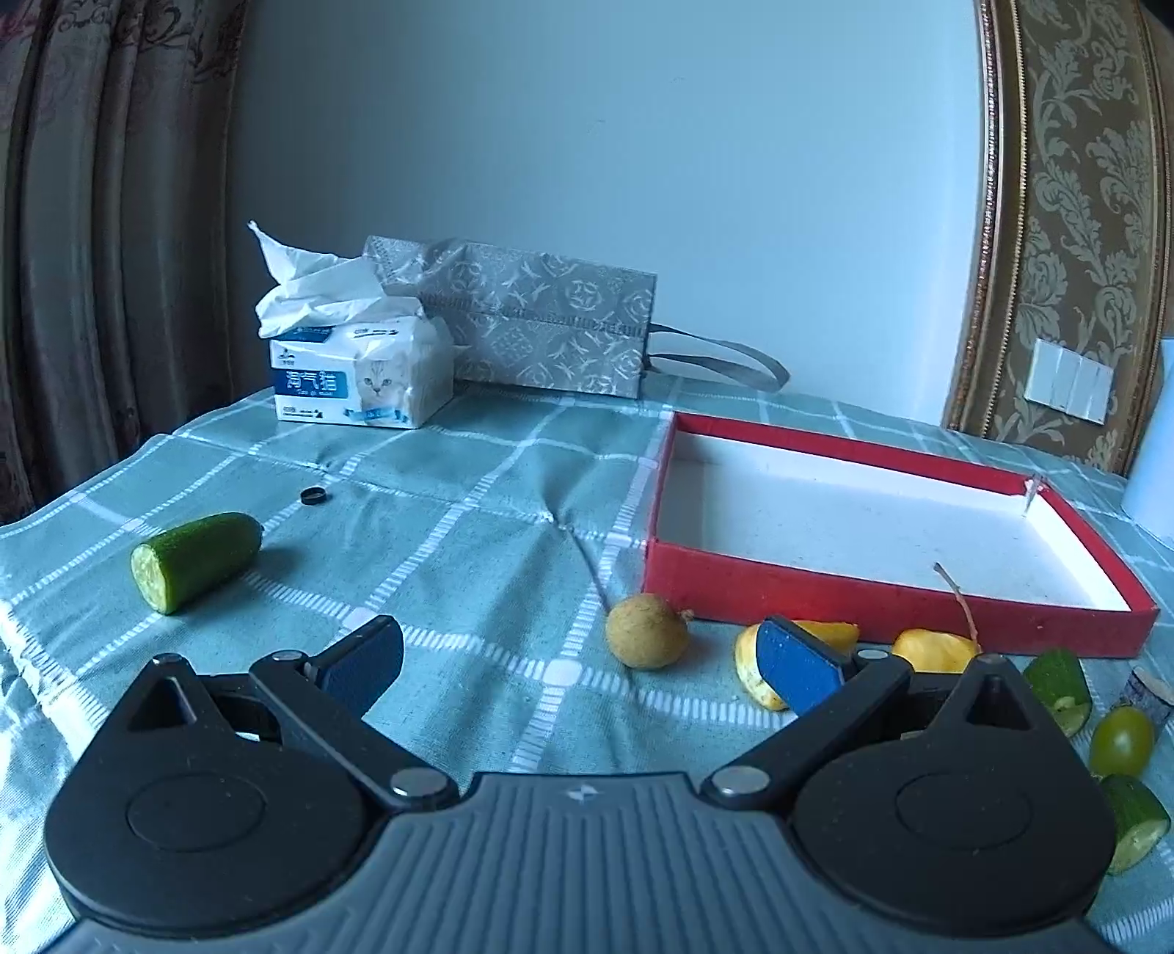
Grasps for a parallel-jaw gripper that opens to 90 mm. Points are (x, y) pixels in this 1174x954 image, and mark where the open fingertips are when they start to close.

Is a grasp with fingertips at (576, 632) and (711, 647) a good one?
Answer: Yes

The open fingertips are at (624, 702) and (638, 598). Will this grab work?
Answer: No

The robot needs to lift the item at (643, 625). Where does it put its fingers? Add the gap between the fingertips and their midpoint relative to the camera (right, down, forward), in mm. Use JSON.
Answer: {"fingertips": [[583, 642], [704, 648]], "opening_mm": 47, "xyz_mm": [24, 60, 202]}

